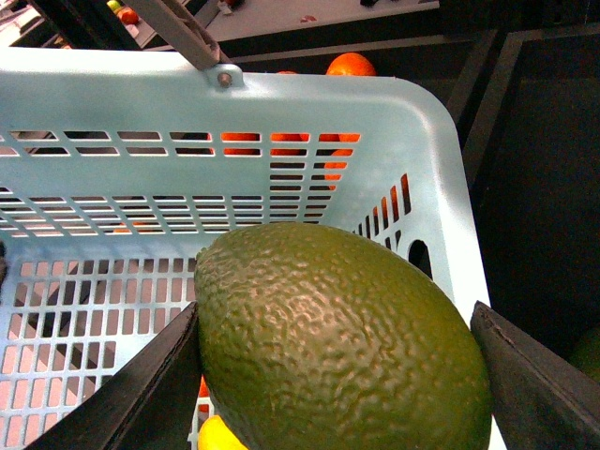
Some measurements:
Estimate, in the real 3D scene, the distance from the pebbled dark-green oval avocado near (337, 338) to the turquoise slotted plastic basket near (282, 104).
The straight-line distance between the pebbled dark-green oval avocado near (337, 338) and the turquoise slotted plastic basket near (282, 104) is 14.5 centimeters.
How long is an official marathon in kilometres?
About 42.2 kilometres
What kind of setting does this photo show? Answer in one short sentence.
It looks like a produce display with dark surfaces and orange-red items in the background.
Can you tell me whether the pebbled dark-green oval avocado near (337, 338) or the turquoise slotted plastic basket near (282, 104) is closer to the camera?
Between the turquoise slotted plastic basket near (282, 104) and the pebbled dark-green oval avocado near (337, 338), the nearer to the camera turns out to be the pebbled dark-green oval avocado.
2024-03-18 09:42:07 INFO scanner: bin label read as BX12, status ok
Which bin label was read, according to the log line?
BX12
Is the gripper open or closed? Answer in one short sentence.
It is partly open, with its fingers on either side of a dark green fruit.
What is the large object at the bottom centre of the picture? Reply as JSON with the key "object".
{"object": "avocado"}
